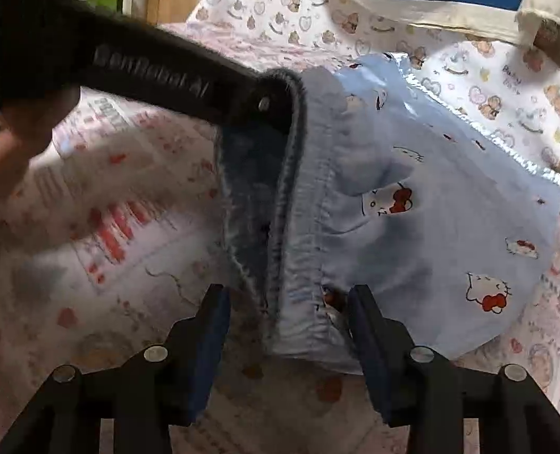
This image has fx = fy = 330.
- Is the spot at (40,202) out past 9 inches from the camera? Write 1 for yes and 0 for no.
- 0
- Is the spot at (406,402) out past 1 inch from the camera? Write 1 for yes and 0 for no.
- 1
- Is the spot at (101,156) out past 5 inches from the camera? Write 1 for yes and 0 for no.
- 1
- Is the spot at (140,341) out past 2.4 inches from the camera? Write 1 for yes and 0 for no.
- 1
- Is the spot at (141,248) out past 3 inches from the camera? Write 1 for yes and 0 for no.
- 1
